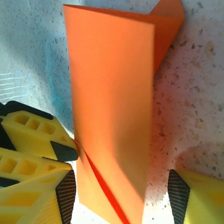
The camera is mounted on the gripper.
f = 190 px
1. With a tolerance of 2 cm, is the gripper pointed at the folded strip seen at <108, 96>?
No
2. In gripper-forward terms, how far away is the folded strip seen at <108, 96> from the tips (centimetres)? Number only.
2.9
